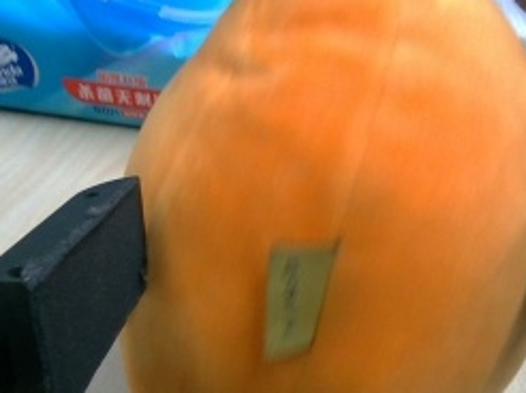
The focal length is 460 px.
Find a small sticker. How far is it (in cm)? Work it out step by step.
Position in the image: (298, 297)
Edge pixels: (295, 355), (303, 246)
Apparent size = sqrt((303 - 295)^2 + (355 - 246)^2) = 109 px
Real size: about 1.9 cm
Distance = focal length * real size / apparent size = 460 * 1.9 / 109 = 8.0 cm
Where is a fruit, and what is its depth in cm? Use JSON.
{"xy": [341, 191], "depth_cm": 7.7}
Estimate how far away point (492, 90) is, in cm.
8.6
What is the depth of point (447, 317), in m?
0.079
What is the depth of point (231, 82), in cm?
8.5
